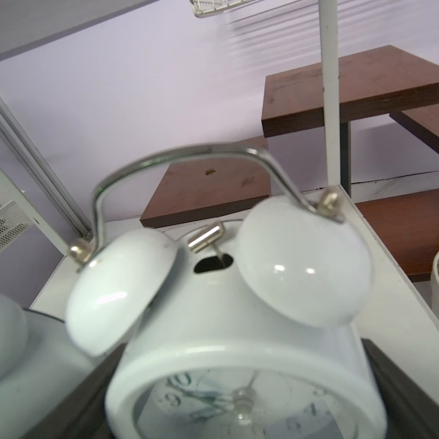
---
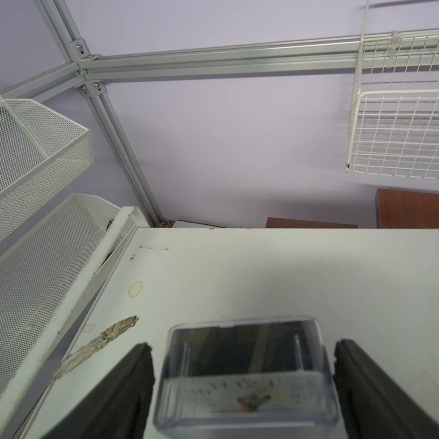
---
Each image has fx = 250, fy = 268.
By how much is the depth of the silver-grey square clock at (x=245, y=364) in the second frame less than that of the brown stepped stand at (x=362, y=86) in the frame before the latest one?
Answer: 12.8cm
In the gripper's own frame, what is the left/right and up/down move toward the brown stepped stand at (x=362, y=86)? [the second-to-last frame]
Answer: 10.1cm to the right, 8.5cm up
